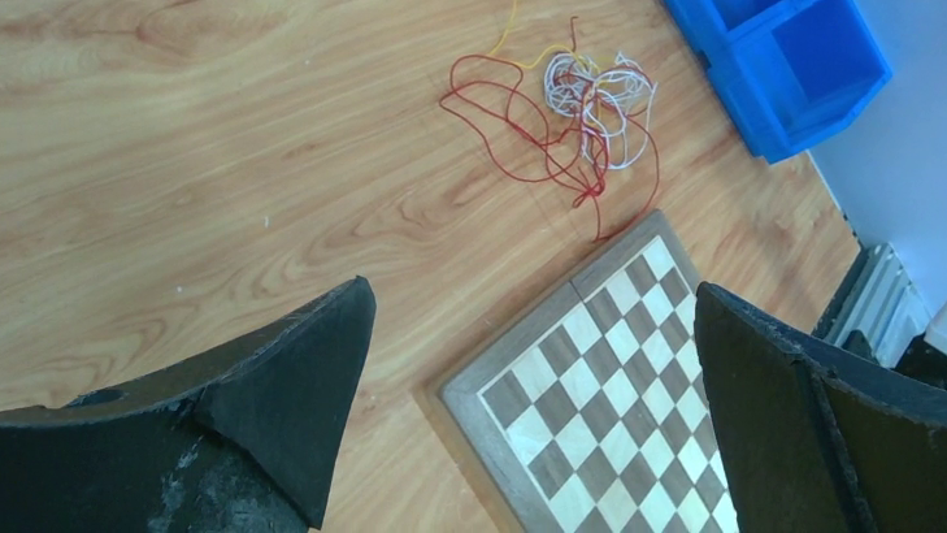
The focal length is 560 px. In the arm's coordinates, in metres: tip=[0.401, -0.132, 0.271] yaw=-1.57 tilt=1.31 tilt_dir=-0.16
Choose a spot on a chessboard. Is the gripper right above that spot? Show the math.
Chessboard: at (577, 408)
Spot straight below the gripper: (318, 379)
Offset right in the picture ≈ 0.189 m
Offset up in the picture ≈ -0.011 m
Picture right, in the arm's axes = (cos(yaw), sin(yaw)) = (cos(-1.57), sin(-1.57)) = (0.001, -1.000)
Picture up, in the arm's axes = (-sin(yaw), cos(yaw)) = (1.000, 0.001)
Move = offset right × picture right + offset up × picture up = 0.189 × (0.001, -1.000) + (-0.011) × (1.000, 0.001) = (-0.011, -0.189) m
New position = tip + move = (0.401, -0.132) + (-0.011, -0.189) = (0.390, -0.321) m
Length of the move = √((-0.011)² + (-0.189)²) = 0.189 m
Lined up (within 0.02 m)? 0.189 ≥ 0.02, so no
